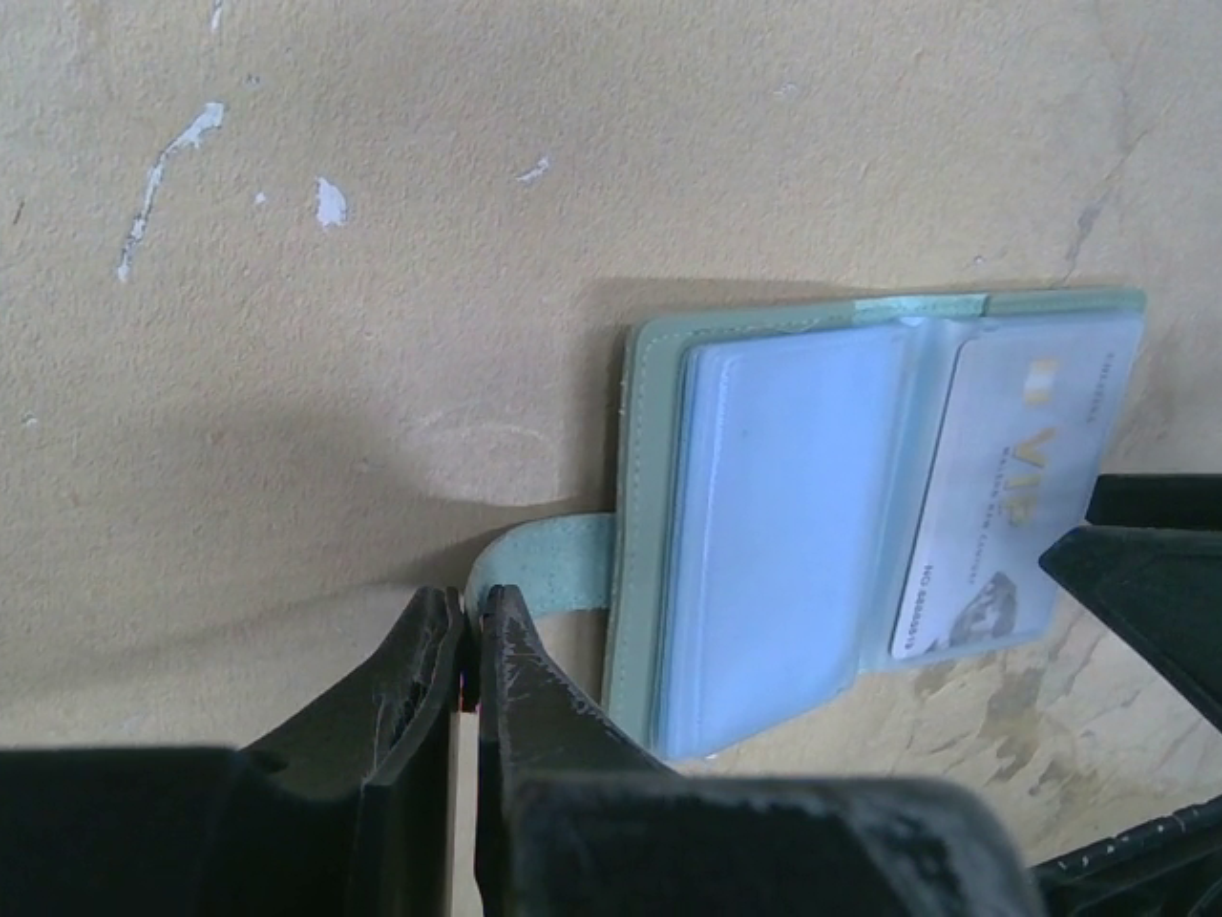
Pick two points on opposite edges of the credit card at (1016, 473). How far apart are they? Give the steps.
Physical size ≈ 9.0 cm
Edge pixels: (972, 651), (1056, 318)
Size in the image = √((1056 − 972)² + (651 − 318)²) = 343 px
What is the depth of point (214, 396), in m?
0.136
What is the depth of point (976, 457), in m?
0.196
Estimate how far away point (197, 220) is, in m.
0.126
